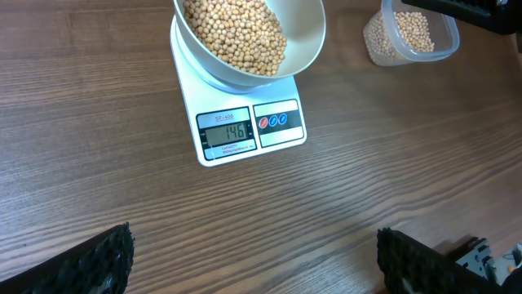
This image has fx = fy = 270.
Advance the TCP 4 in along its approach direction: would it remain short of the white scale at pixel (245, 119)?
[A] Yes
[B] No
[A] Yes
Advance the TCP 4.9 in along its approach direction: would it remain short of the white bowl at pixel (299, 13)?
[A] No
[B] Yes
[B] Yes
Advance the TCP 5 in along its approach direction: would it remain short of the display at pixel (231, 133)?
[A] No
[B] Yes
[B] Yes
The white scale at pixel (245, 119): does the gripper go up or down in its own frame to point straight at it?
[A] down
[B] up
[A] down
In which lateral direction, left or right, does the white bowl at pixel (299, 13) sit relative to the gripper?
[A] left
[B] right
[B] right
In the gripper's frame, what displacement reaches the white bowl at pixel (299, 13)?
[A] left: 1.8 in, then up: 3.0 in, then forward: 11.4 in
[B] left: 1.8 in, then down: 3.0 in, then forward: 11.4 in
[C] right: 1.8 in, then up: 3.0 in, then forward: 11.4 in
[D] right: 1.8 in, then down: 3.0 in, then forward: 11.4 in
[C] right: 1.8 in, then up: 3.0 in, then forward: 11.4 in
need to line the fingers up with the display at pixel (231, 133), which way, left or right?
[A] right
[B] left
[B] left
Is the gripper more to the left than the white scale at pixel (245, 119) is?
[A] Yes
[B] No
[B] No
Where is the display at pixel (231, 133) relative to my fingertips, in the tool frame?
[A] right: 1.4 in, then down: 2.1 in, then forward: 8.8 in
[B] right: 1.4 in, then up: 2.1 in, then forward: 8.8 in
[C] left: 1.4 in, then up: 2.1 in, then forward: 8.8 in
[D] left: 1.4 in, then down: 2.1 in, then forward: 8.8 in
[D] left: 1.4 in, then down: 2.1 in, then forward: 8.8 in
